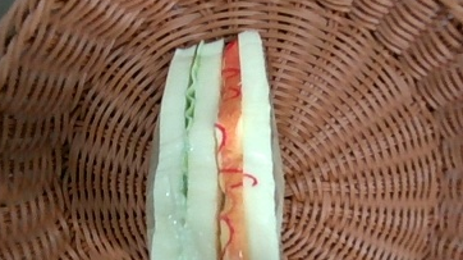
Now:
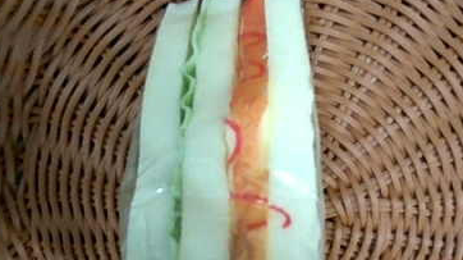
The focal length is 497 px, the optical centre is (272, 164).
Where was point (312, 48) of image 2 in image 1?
[273, 77]
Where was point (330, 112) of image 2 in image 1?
[286, 121]
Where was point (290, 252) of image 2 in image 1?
[258, 199]
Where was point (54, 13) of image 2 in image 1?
[95, 55]
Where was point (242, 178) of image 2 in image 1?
[227, 159]
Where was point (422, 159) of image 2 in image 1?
[351, 153]
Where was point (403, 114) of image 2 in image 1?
[336, 122]
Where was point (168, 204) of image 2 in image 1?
[179, 175]
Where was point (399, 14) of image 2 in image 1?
[332, 55]
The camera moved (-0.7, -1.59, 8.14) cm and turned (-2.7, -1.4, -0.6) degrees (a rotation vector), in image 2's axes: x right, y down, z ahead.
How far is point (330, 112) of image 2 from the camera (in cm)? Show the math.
Match in image 1: (286, 121)
Lens distortion: small
With the camera's turn undone = (286, 121) rotated by (2.7, 1.4, 0.6) degrees = (299, 97)
Parallax in x = 299 − 330 = -31 px
Pixels from centre = 299 − 272 = 27 px
Depth = (focal length × move right − pixels from centre × move ahead) / parallax = (497 × (-0.7) − 27 × 8.14) / (-31) = (-347.9 − 219.78) / (-31) = -567.68 / (-31) = 18.3 cm
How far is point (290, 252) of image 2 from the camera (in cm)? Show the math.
Match in image 1: (258, 199)
Lens distortion: small
With the camera's turn undone = (258, 199) rotated by (2.7, 1.4, 0.6) degrees = (270, 175)
Parallax in y = 175 − 252 = -77 px
Pixels from centre = 175 − 164 = 11 px
Depth = (focal length × move down − pixels from centre × move ahead) / parallax = (497 × (-1.59) − 11 × 8.14) / (-77) = (-790.23 − 89.54) / (-77) = -879.77 / (-77) = 11.4 cm
